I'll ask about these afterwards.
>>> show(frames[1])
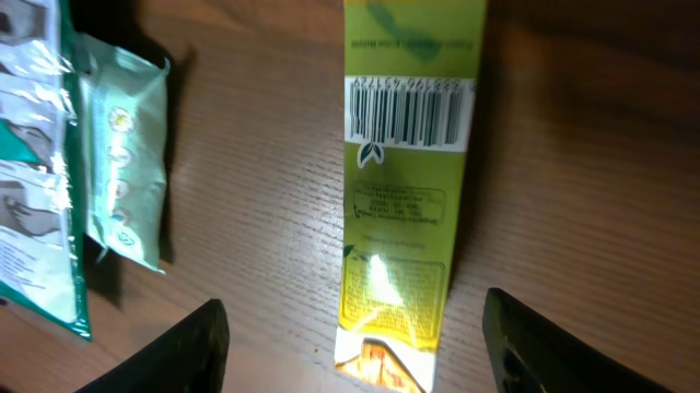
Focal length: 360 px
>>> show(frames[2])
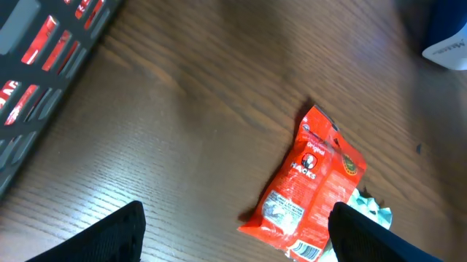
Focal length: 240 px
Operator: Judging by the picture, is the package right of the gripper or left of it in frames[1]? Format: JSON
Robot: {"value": "left"}
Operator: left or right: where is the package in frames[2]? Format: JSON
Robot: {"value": "left"}
